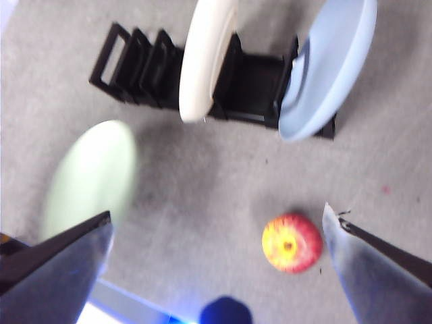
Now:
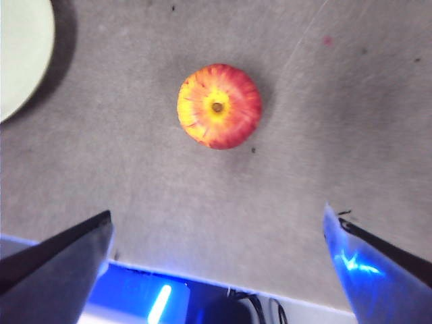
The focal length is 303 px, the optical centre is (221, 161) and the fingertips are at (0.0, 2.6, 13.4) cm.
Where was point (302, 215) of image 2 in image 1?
out of view
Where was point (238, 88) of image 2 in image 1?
[302, 235]
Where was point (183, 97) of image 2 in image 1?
[265, 236]
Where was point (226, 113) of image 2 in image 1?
[293, 251]
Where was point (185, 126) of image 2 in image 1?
[266, 255]
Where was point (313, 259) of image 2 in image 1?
out of view
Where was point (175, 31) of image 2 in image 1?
[267, 177]
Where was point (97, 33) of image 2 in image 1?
[217, 177]
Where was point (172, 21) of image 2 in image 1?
[265, 170]
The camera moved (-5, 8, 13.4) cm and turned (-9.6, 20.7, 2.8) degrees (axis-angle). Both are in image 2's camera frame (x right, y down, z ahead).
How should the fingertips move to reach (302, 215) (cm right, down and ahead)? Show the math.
In image 1: out of view, so can't triangulate
Depth by eye ≈ 29.3 cm
Right of the camera = (x - centre x) × depth / focal length = (302 - 221) × 29.3 / 303 = 7.8 cm
Down from the camera = (y - centre y) × depth / focal length = (215 - 161) × 29.3 / 303 = 5.2 cm
From the fingertips = (right, down, depth) - fingertips = (7.8, 5.2, 29.3) - (0.0, 2.6, 13.4) = (7.8, 2.6, 15.9) cm
Between the fingers? no
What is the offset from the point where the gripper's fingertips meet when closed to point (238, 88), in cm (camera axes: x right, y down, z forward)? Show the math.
In image 1: (302, 235)
Lens distortion: small
With the camera's turn undone = (302, 235) rotated by (9.6, -20.7, -2.8) degrees = (192, 180)
Shift in y = 180 - 88 = 92 px
Pixels from centre = 180 - 161 = 19 px
Depth = (focal length × move down - pixels from centre × move ahead) / shift = (303 × 8 - 19 × 13.4) / 92 = (2424 - 254.6) / 92 = 2169.4 / 92 = 23.6 cm
Right of the camera = (x - centre x) × depth / focal length = (238 - 221) × 23.6 / 303 = 1.3 cm
Down from the camera = (y - centre y) × depth / focal length = (88 - 161) × 23.6 / 303 = -5.7 cm
From the fingertips = (right, down, depth) - fingertips = (1.3, -5.7, 23.6) - (0.0, 2.6, 13.4) = (1.3, -8.3, 10.2) cm
Between the fingers? no
